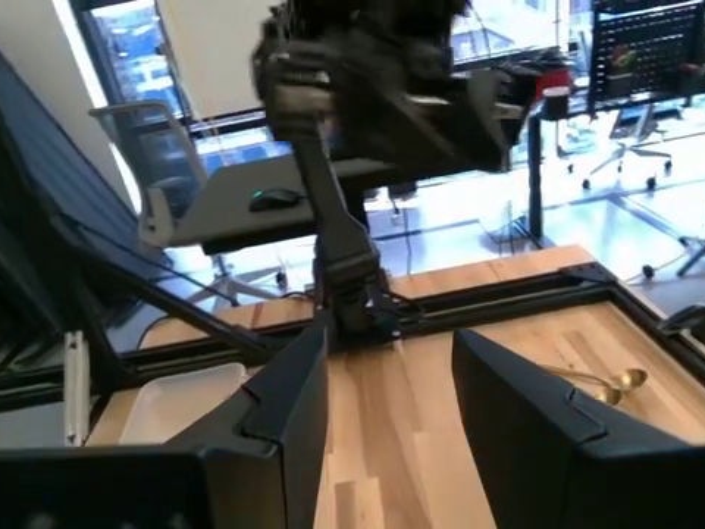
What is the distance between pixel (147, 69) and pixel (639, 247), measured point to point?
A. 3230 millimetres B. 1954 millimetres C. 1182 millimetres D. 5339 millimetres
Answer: A
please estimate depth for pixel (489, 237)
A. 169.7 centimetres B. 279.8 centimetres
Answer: B
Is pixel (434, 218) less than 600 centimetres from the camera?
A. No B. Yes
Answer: B
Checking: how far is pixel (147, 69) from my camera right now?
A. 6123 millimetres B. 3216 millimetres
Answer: B
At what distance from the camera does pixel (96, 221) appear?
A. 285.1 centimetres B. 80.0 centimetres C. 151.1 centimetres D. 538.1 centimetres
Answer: A
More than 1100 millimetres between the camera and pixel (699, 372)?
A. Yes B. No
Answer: B
